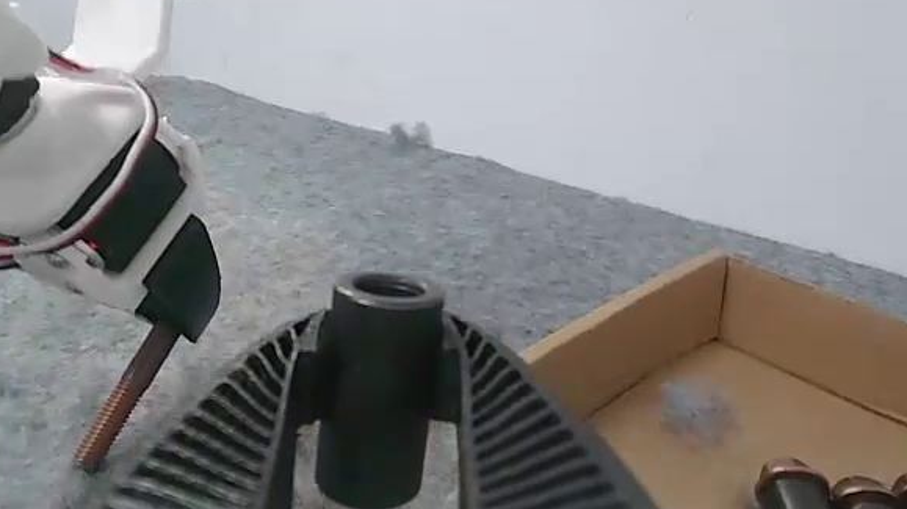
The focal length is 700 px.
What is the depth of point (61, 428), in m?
0.240
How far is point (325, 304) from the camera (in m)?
0.321
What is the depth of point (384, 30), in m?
0.546
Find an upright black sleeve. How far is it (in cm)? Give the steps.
Location: (376, 390)
Edges: (376, 508), (382, 273)
Size in the image = sqrt((382 - 376)**2 + (508 - 273)**2) = 235 px
True size ~ 3.9 cm
Distance from the camera = focal length * true size / size in the image = 700 * 3.9 / 235 = 11.6 cm
